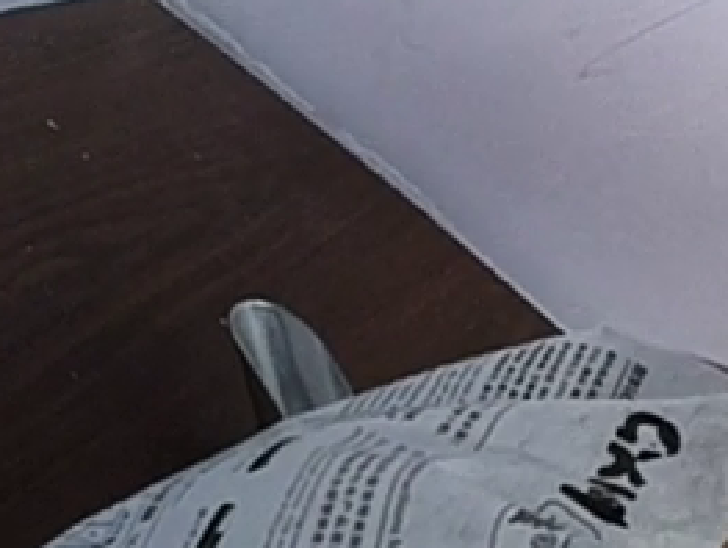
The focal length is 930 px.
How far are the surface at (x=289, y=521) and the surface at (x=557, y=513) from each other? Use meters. 0.058 meters.
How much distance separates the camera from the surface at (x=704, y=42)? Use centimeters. 64.7 centimeters.
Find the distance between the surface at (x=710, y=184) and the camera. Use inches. 26.7 inches.
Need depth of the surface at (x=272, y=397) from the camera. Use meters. 0.427 meters.
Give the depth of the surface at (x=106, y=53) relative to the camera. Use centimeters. 68.4 centimeters.
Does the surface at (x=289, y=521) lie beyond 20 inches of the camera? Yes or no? No.
